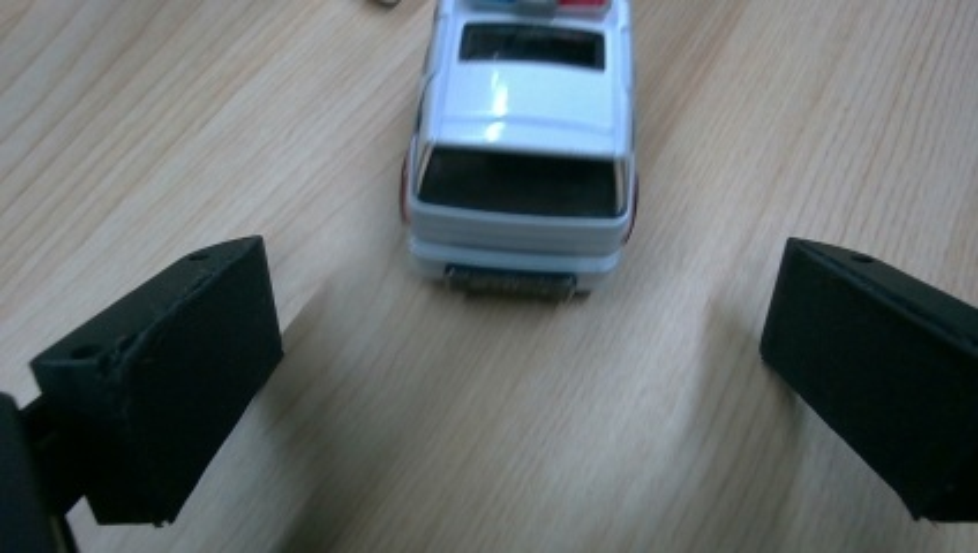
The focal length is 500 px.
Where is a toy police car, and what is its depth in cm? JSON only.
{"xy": [520, 180], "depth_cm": 7.8}
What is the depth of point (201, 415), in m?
0.07
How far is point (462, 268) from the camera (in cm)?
9.0
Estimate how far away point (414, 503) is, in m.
0.09
